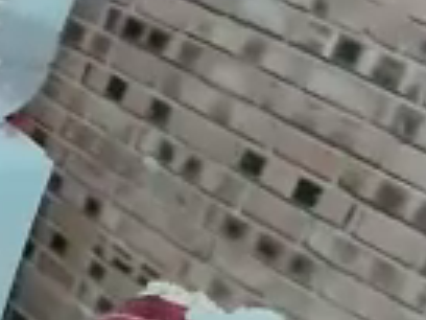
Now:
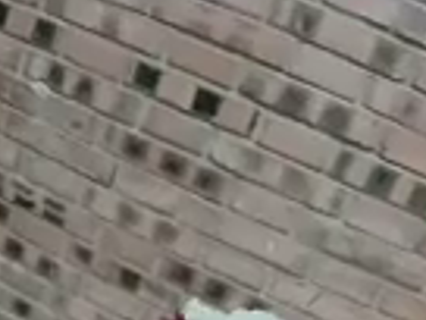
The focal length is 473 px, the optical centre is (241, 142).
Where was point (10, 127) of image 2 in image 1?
[118, 194]
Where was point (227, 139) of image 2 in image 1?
[323, 229]
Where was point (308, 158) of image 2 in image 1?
[400, 254]
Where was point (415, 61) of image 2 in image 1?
out of view
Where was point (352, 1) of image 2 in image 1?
out of view
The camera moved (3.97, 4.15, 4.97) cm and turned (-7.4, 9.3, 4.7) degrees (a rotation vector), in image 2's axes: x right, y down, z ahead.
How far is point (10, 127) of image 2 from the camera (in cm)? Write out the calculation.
In image 1: (118, 194)
Lens distortion: too large to triangulate
Depth ≈ 83.3 cm
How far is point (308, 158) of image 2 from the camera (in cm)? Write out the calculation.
In image 1: (400, 254)
Lens distortion: too large to triangulate
Depth ≈ 75.3 cm
